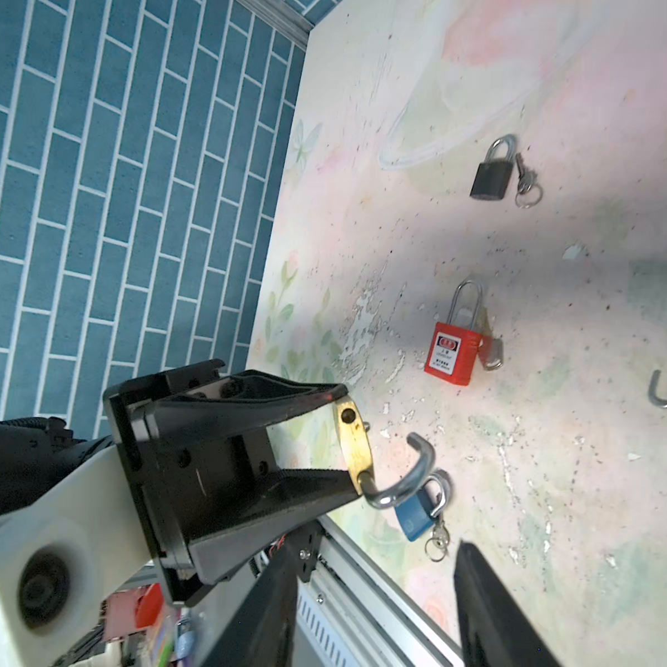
- remaining fingertip advance to the black padlock located at 496,170 (millimetres): 295
- the red padlock located at 455,341 distance from lens (millimetres): 324
- the black padlock located at 496,170 in-plane gripper correction (millimetres): right: 114 / up: 71
- the red padlock located at 455,341 left or right of hand: right
